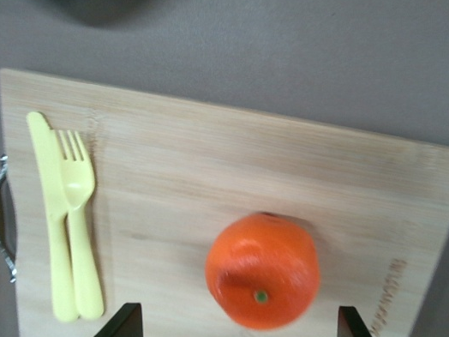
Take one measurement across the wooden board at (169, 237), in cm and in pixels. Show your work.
Actual size ≈ 32.6 cm
Endpoints: (15, 209), (428, 284)
Size in pixels = sqrt((428 - 15)^2 + (284 - 209)^2) = 420 px
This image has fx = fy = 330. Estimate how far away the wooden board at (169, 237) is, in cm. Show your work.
Depth = focal length * actual size / size in pixels = 330 * 32.6 / 420 = 25.6 cm
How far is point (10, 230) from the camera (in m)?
0.277
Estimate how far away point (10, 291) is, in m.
0.298
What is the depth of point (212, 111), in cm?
22.5
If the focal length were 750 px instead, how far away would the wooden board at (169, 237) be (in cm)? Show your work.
Depth = focal length * actual size / size in pixels = 750 * 32.6 / 420 = 58.2 cm
